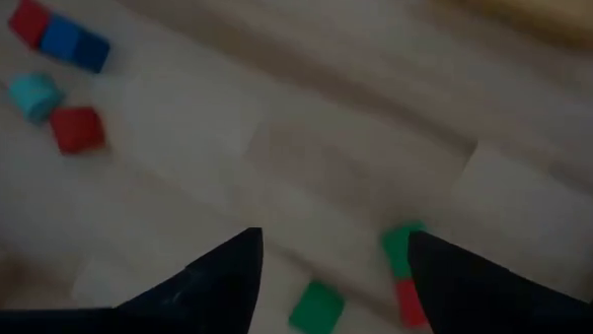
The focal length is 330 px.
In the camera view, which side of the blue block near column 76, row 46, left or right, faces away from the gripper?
left
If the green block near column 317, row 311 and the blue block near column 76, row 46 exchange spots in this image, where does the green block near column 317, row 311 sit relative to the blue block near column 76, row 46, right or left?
left
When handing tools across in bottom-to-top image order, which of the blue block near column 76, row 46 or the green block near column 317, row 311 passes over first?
the green block
